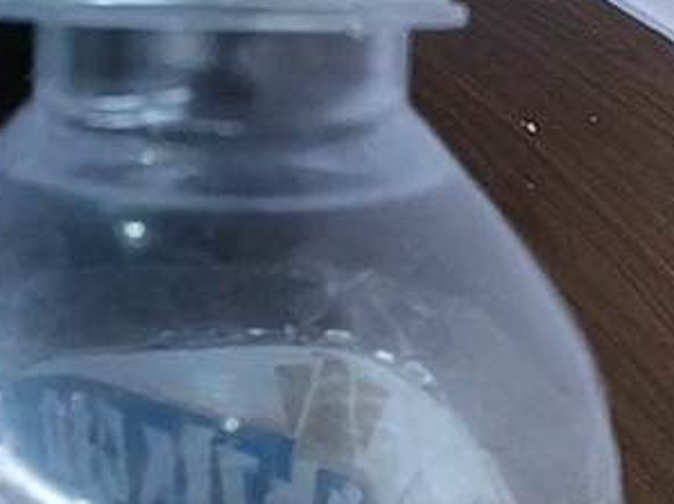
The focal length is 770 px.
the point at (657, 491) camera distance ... 34.9 cm
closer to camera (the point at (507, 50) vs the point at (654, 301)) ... the point at (654, 301)
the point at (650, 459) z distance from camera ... 36.0 cm
